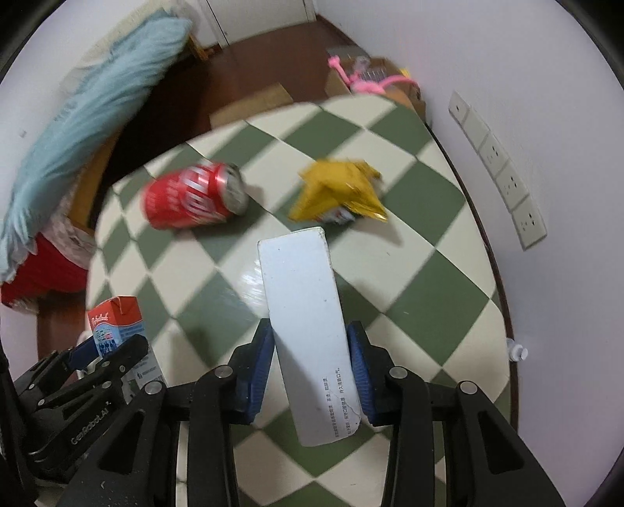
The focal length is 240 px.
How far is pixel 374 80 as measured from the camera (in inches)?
27.29

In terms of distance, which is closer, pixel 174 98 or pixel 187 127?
pixel 187 127

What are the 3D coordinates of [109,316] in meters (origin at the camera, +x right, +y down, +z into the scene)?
(-0.162, 0.043, 0.139)

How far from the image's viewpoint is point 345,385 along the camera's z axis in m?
0.106

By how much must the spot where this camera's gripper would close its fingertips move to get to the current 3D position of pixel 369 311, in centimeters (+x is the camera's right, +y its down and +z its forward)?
(5.2, 0.6, 7.8)

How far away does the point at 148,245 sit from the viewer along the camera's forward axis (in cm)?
27.4

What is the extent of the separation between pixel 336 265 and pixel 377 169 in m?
0.120

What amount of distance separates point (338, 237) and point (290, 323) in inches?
5.22

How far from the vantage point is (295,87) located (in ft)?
3.117

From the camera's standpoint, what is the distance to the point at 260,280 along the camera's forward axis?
0.766ft

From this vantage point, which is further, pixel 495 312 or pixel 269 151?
pixel 269 151

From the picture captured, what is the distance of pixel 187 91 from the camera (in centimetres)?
117.6

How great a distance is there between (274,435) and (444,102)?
2.767 ft

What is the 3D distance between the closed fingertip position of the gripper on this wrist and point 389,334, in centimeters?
10.1

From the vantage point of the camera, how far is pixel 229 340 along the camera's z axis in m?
0.221

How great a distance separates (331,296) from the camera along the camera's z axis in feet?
0.392

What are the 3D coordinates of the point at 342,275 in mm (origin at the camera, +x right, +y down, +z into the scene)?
(30, 11, 220)

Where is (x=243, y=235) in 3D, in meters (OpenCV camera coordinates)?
(-0.071, -0.031, 0.251)

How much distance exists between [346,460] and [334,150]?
33.3 cm

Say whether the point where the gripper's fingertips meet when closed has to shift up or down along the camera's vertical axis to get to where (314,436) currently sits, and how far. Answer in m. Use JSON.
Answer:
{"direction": "down", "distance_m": 0.053}

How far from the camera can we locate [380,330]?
0.657 ft

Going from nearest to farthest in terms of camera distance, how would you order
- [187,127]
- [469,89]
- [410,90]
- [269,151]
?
1. [269,151]
2. [469,89]
3. [410,90]
4. [187,127]

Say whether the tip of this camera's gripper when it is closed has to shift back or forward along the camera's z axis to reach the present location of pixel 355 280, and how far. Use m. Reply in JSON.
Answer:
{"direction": "forward", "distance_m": 0.088}

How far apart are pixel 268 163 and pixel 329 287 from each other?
8.37 inches

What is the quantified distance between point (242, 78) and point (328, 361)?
1.578m

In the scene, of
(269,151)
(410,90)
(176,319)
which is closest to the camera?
(176,319)

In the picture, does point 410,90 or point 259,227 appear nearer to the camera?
point 259,227
